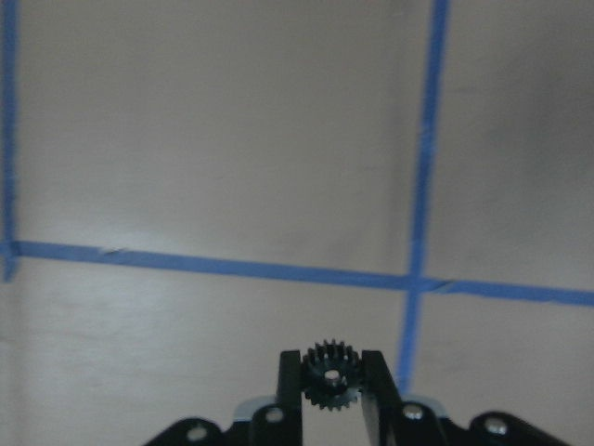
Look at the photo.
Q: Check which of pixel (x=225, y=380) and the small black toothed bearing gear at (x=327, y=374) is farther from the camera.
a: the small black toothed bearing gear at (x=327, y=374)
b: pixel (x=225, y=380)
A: b
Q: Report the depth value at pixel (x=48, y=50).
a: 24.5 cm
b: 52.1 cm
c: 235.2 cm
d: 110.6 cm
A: a
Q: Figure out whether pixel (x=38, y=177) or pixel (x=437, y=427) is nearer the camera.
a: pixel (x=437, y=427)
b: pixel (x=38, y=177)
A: a
